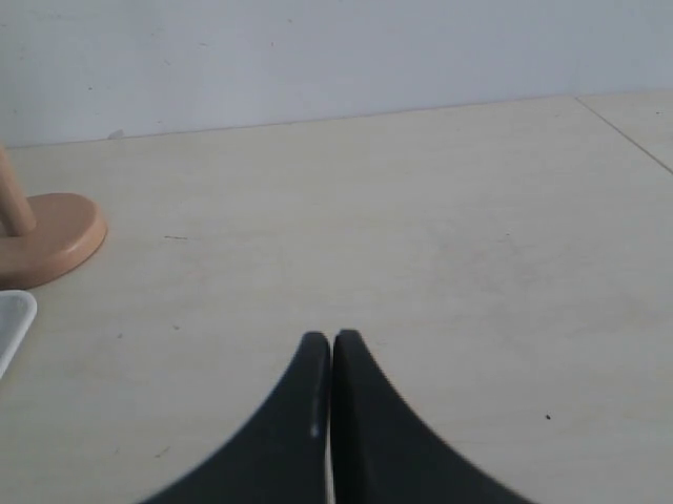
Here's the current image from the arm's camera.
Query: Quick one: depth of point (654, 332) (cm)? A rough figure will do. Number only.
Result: 34
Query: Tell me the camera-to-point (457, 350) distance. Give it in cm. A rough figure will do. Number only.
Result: 34
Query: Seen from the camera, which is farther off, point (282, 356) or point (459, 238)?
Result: point (459, 238)
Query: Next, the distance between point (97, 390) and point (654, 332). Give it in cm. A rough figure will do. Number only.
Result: 36
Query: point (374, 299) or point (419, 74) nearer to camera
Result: point (374, 299)
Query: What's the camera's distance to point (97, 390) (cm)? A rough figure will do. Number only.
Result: 33
